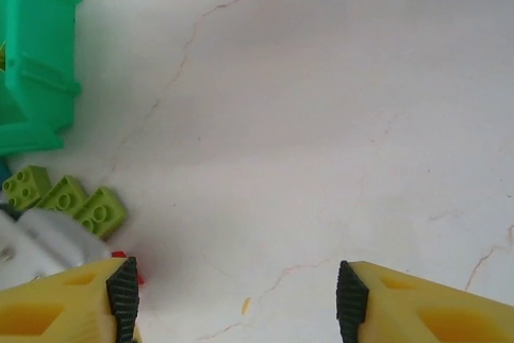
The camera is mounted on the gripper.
[request] If you stood behind the camera looking the way it points, which hand would be on the side of the lime green lego at pixel (25,189): left or right?
[reply] Left.
[request] Which half of the picture (right or left) would you mask so that the lime green lego at pixel (25,189) stays visible?
[reply] Right.
